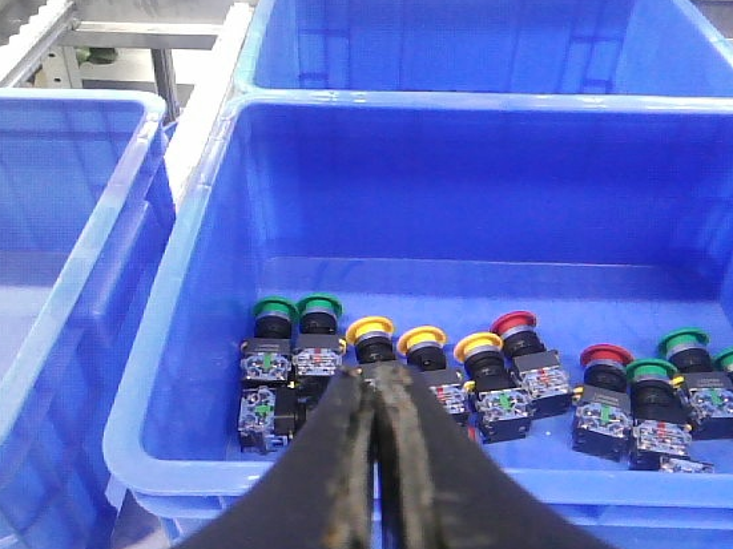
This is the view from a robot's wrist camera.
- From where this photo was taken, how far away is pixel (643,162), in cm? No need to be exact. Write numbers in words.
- fifty-two centimetres
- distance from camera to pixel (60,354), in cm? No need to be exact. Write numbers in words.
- thirty-three centimetres
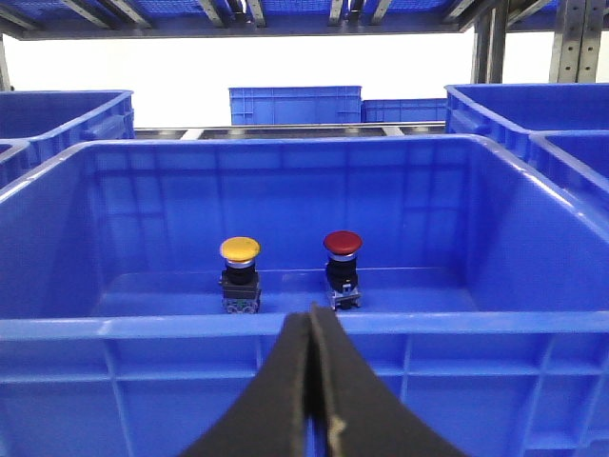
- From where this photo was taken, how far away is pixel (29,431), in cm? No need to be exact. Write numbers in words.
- twenty-four centimetres
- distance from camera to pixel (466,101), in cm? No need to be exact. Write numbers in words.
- sixty-nine centimetres
